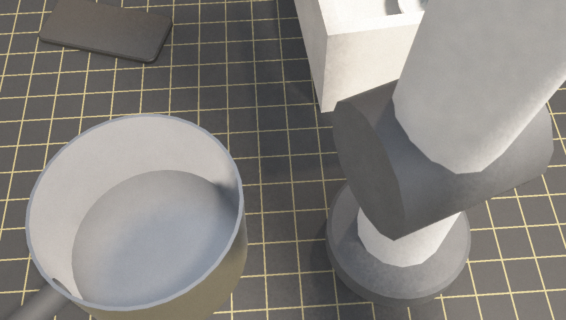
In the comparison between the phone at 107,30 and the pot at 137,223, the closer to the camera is the pot.
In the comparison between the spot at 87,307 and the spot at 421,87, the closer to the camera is the spot at 421,87.
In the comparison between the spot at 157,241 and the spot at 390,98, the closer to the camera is the spot at 390,98.
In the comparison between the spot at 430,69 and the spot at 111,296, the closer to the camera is the spot at 430,69.
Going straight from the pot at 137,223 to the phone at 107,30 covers 246 mm.
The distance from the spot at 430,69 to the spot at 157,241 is 339 mm.
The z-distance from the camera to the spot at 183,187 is 558 mm.
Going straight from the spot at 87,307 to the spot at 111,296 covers 92 mm.
